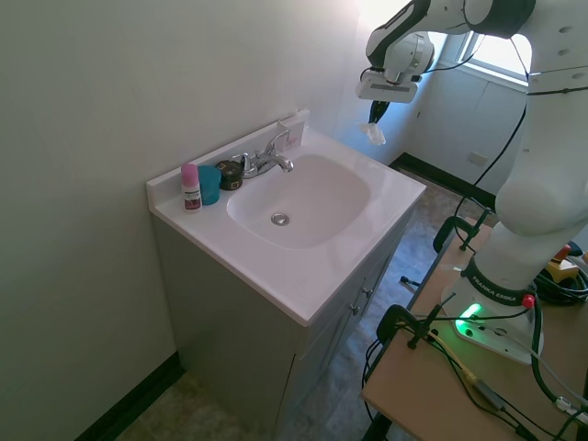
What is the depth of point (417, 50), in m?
0.915
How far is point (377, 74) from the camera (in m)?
1.073
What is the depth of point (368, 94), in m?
1.098
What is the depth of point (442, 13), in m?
0.733
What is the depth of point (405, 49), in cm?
91.1
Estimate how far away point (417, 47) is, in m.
0.913
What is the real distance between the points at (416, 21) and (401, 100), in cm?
38.1
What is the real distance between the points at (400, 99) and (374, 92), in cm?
10.1
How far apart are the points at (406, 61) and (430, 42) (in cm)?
7.6
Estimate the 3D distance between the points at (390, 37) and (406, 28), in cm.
5.6
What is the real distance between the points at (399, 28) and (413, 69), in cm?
15.3
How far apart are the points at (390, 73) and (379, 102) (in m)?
0.109
